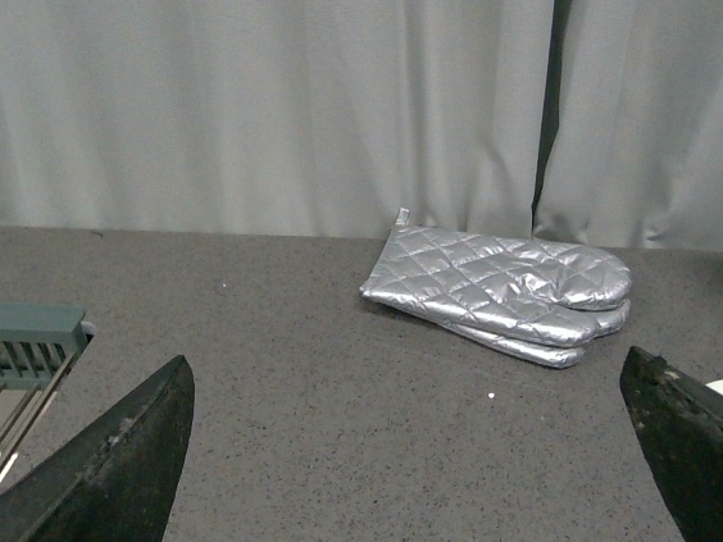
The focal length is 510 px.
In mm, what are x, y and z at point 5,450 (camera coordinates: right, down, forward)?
(-292, 147, 411)

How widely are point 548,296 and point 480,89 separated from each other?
0.236 m

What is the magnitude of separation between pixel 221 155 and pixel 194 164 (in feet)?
0.119

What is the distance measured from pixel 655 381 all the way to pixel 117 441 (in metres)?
0.088

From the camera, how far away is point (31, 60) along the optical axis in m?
0.547

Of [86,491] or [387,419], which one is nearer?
[86,491]

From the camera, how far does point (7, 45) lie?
0.538 meters

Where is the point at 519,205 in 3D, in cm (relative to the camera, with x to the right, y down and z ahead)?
(19.1, -7.9, 62.1)

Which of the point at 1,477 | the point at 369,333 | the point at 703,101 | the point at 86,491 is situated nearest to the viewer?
the point at 86,491

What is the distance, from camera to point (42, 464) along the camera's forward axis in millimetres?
69

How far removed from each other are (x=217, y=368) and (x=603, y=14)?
0.498 meters

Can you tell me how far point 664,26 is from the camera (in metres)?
0.540

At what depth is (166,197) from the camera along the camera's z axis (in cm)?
63.5

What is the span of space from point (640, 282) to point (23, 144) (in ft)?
2.461

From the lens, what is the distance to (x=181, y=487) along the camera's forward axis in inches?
14.14

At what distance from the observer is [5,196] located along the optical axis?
64.1 centimetres

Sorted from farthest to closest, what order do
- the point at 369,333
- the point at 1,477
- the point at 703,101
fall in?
the point at 703,101 → the point at 369,333 → the point at 1,477

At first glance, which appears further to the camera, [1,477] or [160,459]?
[1,477]

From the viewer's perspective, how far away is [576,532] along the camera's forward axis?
345 mm

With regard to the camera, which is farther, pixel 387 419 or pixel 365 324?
pixel 365 324

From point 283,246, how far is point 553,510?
0.410 metres

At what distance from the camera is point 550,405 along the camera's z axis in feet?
1.440

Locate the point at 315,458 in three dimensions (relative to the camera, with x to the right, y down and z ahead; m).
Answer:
(-0.034, 0.141, 0.384)
